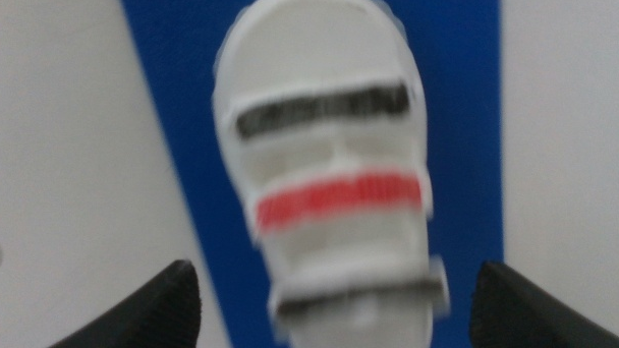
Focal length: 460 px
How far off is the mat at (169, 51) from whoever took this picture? 13.4cm
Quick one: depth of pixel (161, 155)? 14.3cm
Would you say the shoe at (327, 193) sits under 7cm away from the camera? no
